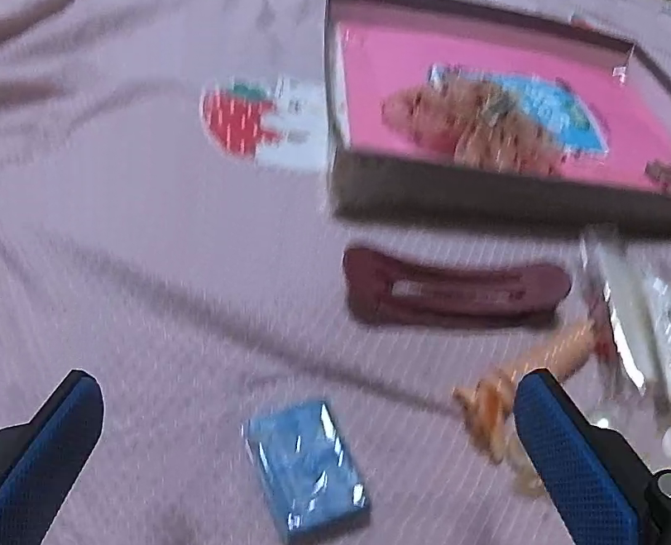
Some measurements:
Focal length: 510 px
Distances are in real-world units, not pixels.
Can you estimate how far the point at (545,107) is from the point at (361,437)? 281 mm
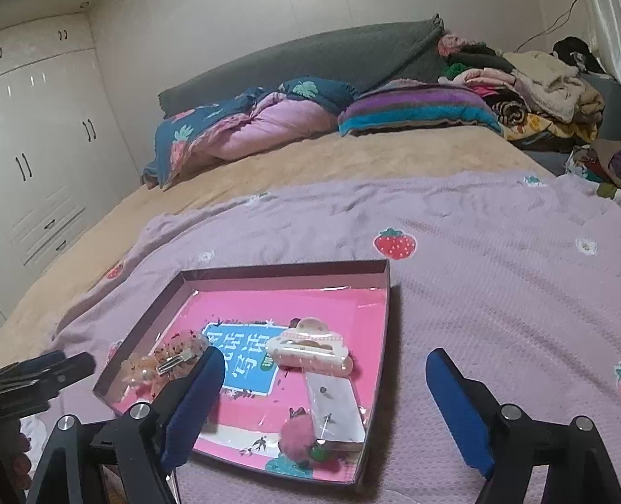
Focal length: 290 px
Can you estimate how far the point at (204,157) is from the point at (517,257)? 1294 mm
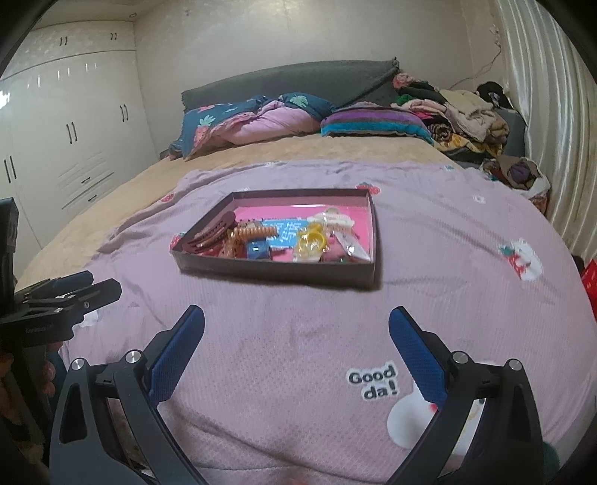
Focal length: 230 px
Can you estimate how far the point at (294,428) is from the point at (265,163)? 751 mm
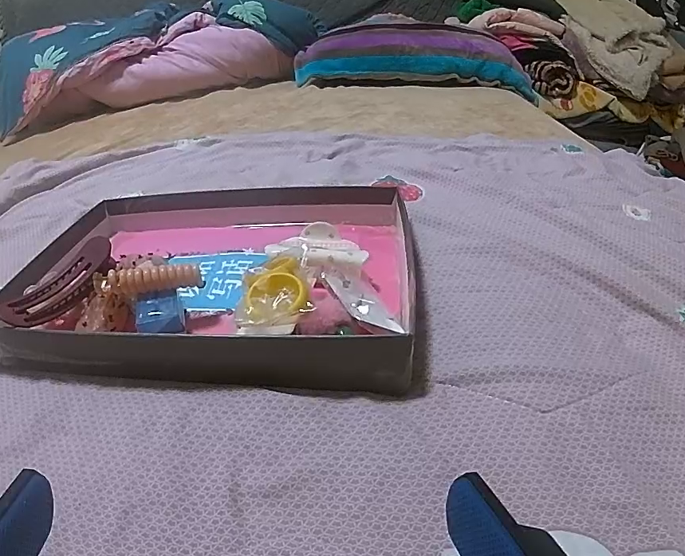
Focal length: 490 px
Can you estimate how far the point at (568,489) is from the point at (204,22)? 1484 mm
